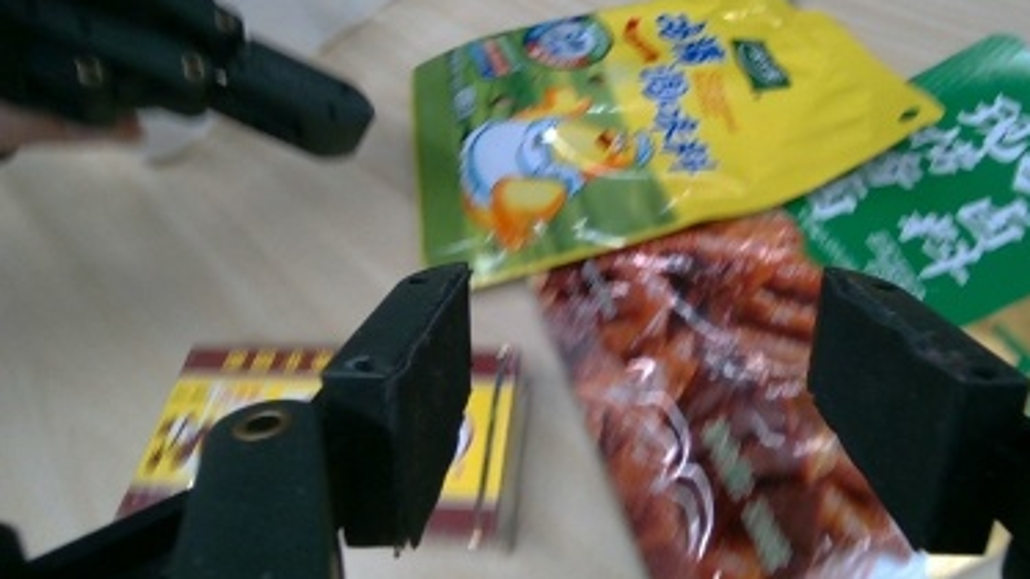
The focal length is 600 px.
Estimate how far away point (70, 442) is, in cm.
22.4
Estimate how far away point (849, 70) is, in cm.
25.4
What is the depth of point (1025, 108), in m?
0.238
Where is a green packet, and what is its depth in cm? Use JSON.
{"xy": [1003, 216], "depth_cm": 21.9}
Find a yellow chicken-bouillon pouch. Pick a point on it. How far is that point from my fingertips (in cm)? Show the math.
Where the fingertips would meet: pixel (631, 294), depth ≈ 11.2 cm
Yellow chicken-bouillon pouch: pixel (621, 125), depth ≈ 24.7 cm
Forward = object depth − fingertip depth = 24.7 − 11.2 = 13.5 cm
Right of the fingertips ≈ 0.7 cm
Down from the fingertips ≈ -6.2 cm
Total distance = √(forward² + right² + down²) = √(13.5² + 0.7² + (-6.2)²) = 14.9 cm
